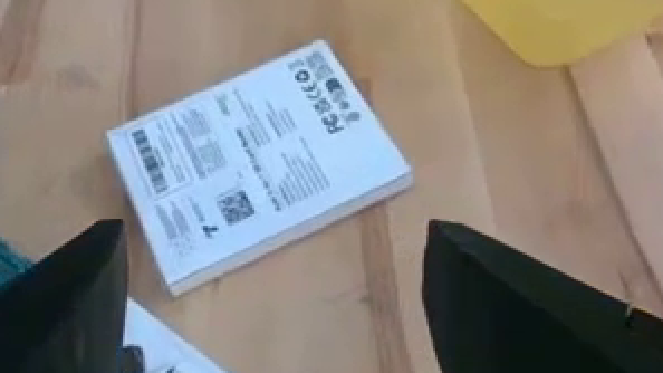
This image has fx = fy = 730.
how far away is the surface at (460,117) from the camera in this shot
It's 35.1 cm away.
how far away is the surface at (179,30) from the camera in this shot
It's 38.1 cm away.
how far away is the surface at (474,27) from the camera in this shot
It's 37.6 cm away.
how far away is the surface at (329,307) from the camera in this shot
It's 30.8 cm away.
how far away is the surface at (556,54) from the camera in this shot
It's 35.5 cm away.
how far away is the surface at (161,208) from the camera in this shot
It's 31.3 cm away.
